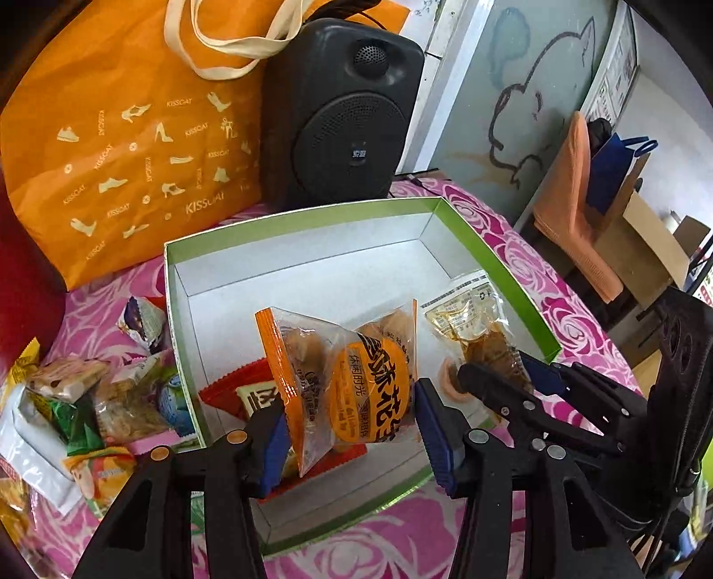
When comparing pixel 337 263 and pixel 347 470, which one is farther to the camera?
pixel 337 263

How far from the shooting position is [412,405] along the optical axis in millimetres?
105

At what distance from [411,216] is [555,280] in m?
0.299

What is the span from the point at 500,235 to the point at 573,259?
547mm

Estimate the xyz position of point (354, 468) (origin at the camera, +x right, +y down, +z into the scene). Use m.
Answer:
(-0.002, 0.111, 0.173)

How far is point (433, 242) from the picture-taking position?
1.015 feet

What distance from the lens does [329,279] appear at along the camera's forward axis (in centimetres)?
26.0

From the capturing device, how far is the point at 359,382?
88 mm

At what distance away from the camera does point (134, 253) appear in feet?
0.641

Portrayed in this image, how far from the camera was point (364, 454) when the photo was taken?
0.560 feet

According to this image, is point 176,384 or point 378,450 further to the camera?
point 378,450

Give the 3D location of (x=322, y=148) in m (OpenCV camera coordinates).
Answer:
(-0.028, -0.130, 0.189)

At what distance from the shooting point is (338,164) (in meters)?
0.207

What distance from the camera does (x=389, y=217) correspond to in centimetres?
26.6

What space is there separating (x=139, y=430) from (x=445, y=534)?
0.741 ft

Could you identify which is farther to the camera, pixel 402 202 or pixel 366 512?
pixel 402 202

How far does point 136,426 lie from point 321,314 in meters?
0.175

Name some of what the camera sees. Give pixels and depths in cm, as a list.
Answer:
- orange pastry packet [351, 379]: 8.7 cm
- green-rimmed box [486, 253]: 24.9 cm
